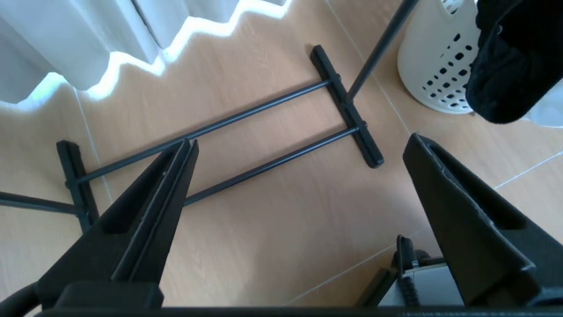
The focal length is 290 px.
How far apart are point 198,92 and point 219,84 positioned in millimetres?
65

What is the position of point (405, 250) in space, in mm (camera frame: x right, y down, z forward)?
(230, 170, 531)

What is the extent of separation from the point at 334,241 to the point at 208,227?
326 millimetres

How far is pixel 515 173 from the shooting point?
82.3cm

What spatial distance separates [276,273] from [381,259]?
269mm

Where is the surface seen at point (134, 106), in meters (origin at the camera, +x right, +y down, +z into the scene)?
(-0.411, -0.144, 0.812)

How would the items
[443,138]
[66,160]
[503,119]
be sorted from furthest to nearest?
[443,138], [66,160], [503,119]

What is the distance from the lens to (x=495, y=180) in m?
0.813

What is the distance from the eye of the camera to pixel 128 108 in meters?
0.811

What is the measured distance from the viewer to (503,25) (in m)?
0.538

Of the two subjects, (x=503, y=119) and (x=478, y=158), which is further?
(x=478, y=158)

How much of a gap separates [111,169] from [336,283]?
64.3cm

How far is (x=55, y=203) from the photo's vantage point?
614 millimetres

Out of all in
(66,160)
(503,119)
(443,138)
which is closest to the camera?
(503,119)

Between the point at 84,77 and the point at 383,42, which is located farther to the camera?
the point at 84,77

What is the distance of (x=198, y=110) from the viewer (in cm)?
82.0

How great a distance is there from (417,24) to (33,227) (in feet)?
3.547

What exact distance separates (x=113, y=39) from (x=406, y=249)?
85.2 centimetres

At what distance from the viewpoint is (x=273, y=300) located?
69.4cm

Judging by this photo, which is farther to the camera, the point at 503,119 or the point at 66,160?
the point at 66,160

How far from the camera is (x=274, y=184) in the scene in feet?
2.544

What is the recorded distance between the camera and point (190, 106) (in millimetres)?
823

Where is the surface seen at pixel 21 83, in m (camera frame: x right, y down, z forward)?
(-0.673, -0.194, 0.747)
